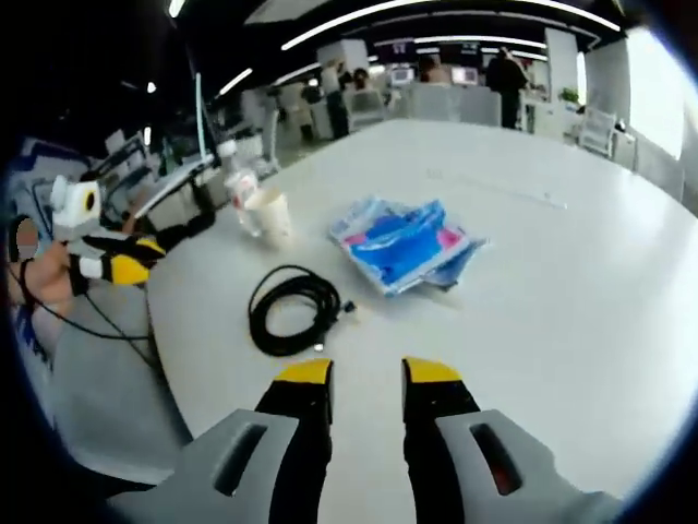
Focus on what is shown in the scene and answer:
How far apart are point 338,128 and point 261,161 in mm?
2115

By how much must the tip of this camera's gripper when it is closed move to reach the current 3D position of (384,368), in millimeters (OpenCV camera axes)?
(10, 43, 58)

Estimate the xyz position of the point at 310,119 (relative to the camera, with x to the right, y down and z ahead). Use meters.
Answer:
(-0.944, -2.621, 3.810)

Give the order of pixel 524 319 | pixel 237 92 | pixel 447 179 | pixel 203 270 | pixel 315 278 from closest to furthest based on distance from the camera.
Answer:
pixel 524 319 < pixel 315 278 < pixel 203 270 < pixel 447 179 < pixel 237 92

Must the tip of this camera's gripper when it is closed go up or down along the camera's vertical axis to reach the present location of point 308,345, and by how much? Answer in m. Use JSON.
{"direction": "down", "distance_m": 0.030}

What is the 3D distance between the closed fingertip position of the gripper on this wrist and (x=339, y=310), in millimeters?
104

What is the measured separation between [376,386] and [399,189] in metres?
0.343

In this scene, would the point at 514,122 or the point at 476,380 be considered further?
the point at 514,122

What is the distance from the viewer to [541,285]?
0.203m

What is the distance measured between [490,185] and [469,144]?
27.5 centimetres

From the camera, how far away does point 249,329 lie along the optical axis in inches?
9.55

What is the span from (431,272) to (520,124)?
9.591 feet

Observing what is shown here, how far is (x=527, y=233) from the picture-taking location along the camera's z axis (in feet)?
0.874

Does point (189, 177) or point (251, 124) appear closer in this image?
point (189, 177)

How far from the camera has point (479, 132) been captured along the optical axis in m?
0.659

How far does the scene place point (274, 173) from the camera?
1.463 m

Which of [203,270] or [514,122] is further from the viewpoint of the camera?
[514,122]

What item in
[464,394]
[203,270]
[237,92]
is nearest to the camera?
[464,394]

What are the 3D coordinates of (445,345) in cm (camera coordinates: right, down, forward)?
(7.8, 8.1, 18.8)

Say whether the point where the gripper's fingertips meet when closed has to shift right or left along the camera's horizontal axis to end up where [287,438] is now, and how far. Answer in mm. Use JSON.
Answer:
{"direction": "left", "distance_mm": 31}

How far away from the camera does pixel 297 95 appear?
3.534 meters

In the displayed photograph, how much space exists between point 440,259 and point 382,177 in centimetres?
28.9

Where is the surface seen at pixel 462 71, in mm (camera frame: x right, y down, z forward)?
(1401, -2505, 2144)

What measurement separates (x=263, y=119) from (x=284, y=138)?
25.92 inches

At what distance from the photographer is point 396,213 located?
339 mm

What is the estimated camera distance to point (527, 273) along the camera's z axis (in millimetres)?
220

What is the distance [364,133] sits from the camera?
834 millimetres
